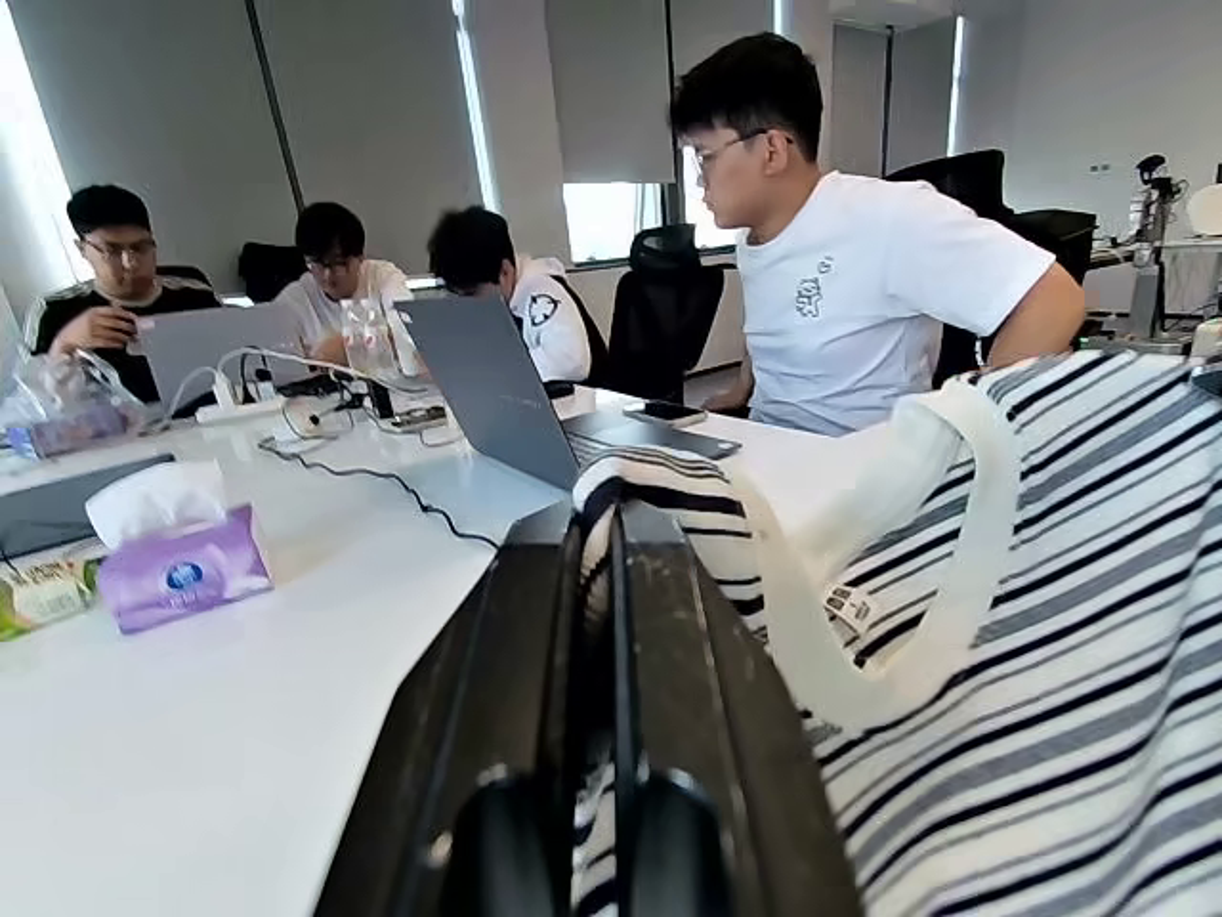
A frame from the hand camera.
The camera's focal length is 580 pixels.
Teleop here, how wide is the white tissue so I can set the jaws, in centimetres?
5.8
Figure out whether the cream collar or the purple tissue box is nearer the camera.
cream collar
